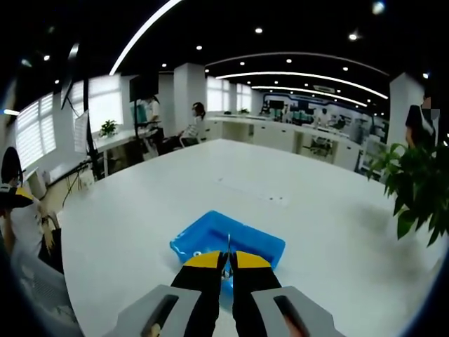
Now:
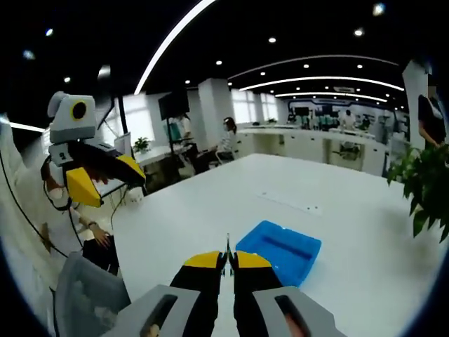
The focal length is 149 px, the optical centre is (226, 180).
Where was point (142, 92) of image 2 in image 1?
[117, 72]
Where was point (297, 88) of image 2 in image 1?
[275, 82]
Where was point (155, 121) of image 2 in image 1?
[124, 104]
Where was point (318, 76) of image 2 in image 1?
[299, 73]
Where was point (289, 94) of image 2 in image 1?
[266, 87]
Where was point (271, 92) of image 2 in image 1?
[248, 83]
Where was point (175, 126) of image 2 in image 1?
[142, 108]
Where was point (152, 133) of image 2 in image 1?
[121, 116]
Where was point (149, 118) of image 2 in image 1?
[120, 100]
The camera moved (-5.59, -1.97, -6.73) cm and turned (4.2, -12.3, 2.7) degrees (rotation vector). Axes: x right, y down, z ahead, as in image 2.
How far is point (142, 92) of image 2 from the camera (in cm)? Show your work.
Same point in image 1: (117, 72)
Lens distortion: too large to triangulate
Estimated depth: about 332.2 cm
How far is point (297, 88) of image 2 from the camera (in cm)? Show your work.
Same point in image 1: (275, 82)
Lens distortion: too large to triangulate
Estimated depth: about 475.9 cm
